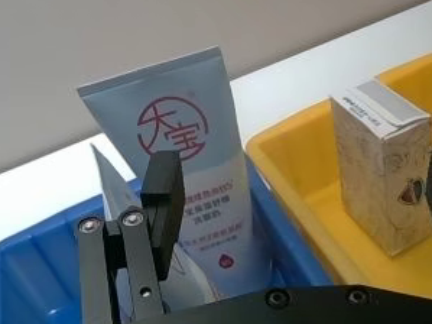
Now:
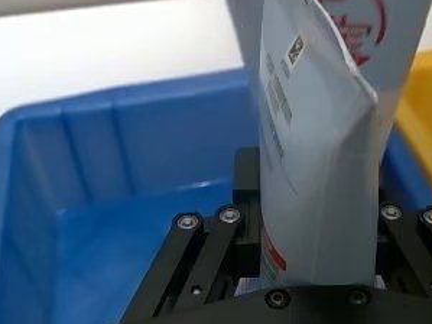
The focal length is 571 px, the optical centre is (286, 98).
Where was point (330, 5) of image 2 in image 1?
[167, 118]
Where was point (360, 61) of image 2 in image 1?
[201, 146]
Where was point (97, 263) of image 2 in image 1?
out of view
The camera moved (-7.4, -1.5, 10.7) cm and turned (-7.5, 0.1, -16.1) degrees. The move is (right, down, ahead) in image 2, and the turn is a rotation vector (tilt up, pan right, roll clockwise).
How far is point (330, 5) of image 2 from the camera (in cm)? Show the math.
Same point in image 1: (167, 118)
Lens distortion: small
With the camera's turn undone = (167, 118) rotated by (7.5, -0.1, 16.1) degrees = (175, 10)
Parallax in x = 175 − 330 = -155 px
Pixels from centre = 175 − 286 = -111 px
Depth = (focal length × move right − pixels from centre × move ahead) ÷ parallax = (571 × (-7.4) − (-111) × 10.7) ÷ (-155) = (-4225.4 − (-1187.7)) ÷ (-155) = -3037.7 ÷ (-155) = 19.6 cm
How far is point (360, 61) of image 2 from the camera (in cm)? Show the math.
Same point in image 1: (201, 146)
Lens distortion: small
With the camera's turn undone = (201, 146) rotated by (7.5, -0.1, 16.1) degrees = (200, 46)
Parallax in x = 200 − 360 = -160 px
Pixels from centre = 200 − 286 = -86 px
Depth = (focal length × move right − pixels from centre × move ahead) ÷ parallax = (571 × (-7.4) − (-86) × 10.7) ÷ (-160) = (-4225.4 − (-920.2)) ÷ (-160) = -3305.2 ÷ (-160) = 20.7 cm
